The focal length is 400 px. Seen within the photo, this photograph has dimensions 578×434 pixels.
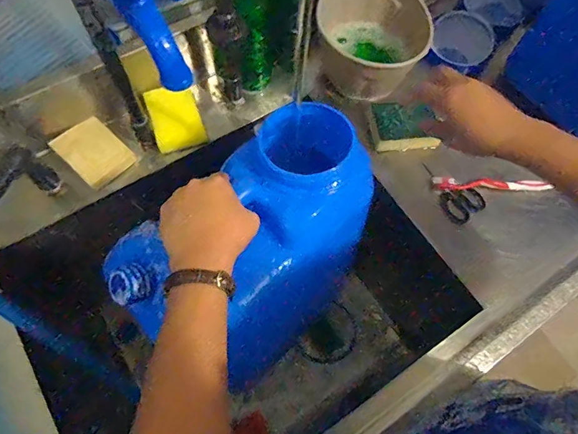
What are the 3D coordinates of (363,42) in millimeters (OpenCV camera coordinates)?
(126, -293, 671)

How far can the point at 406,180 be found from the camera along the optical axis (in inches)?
23.80

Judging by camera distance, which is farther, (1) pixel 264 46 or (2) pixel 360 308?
(1) pixel 264 46

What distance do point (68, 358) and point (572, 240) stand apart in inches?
27.99

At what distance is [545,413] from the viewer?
271 millimetres

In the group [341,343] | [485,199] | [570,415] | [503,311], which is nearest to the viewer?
[570,415]

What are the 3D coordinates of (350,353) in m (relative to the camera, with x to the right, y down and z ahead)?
(0.074, 0.165, 0.471)

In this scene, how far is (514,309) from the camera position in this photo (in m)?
0.52

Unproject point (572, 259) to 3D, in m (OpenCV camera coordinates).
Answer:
(0.400, 0.060, 0.550)

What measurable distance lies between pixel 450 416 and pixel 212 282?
0.848 ft

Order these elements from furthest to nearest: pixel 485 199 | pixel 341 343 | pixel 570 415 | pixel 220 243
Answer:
pixel 485 199
pixel 341 343
pixel 220 243
pixel 570 415

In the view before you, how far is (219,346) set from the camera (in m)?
0.32

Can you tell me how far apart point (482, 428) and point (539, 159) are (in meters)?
0.26

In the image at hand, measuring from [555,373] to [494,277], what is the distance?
1132mm

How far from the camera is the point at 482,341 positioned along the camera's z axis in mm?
504

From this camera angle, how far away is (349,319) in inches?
19.02

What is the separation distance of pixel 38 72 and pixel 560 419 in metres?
0.67

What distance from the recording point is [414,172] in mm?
602

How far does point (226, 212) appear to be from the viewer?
15.11 inches

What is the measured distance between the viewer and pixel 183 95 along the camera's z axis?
597mm

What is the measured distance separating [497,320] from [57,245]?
63.0 cm

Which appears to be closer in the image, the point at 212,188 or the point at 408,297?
the point at 212,188

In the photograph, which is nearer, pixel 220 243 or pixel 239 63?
pixel 220 243
